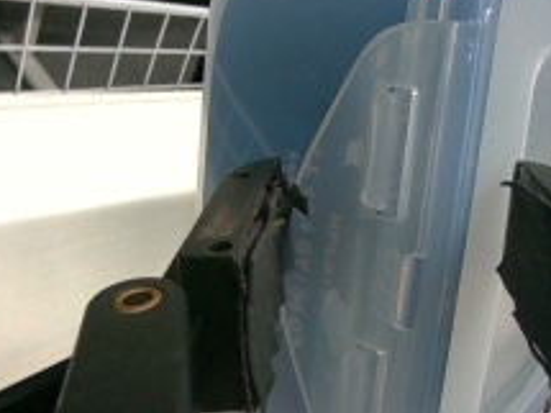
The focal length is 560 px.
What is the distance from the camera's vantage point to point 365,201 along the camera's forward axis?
3.88 inches

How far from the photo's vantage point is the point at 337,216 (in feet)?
0.347

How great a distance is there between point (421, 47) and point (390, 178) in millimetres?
22

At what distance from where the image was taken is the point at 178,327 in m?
0.066

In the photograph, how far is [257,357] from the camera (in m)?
0.082

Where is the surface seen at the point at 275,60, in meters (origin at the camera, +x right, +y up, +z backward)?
(0.000, 0.032, -0.120)

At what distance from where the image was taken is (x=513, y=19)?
0.325ft

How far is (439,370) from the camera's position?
9.8cm

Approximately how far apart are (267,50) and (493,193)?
57mm

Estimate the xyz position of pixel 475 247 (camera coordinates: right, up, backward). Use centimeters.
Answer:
(3.7, -0.8, -9.8)

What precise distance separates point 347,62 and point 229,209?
37 mm

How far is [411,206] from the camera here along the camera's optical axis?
0.304ft

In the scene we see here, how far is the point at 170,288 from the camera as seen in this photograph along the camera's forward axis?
73mm

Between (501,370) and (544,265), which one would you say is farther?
(501,370)

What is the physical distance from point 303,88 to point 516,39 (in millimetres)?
44

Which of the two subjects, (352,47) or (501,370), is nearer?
(352,47)

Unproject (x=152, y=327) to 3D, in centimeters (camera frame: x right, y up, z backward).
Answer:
(-1.4, -1.4, -6.6)

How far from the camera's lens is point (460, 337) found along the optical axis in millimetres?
102

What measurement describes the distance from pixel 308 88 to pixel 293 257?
0.036m
